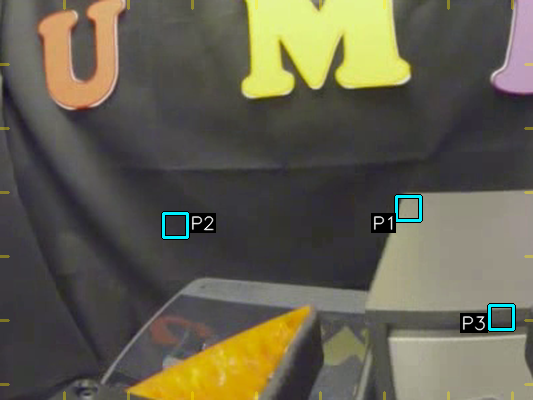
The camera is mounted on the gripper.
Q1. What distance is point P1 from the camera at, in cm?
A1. 52.9

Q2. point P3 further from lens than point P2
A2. No

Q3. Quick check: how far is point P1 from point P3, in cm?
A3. 27.9

